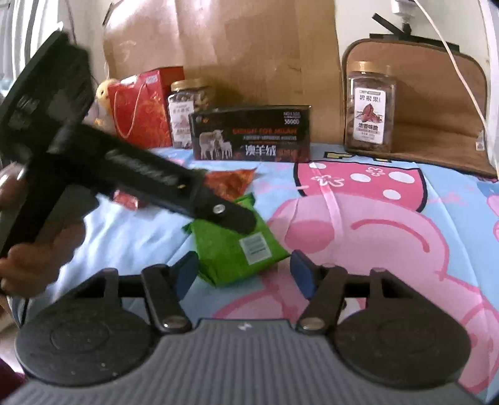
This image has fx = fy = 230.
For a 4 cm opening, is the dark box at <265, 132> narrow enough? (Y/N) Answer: N
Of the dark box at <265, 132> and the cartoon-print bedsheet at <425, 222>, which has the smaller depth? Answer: the cartoon-print bedsheet
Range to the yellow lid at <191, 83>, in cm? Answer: 43.7 cm
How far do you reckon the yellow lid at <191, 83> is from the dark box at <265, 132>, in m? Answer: 0.225 m
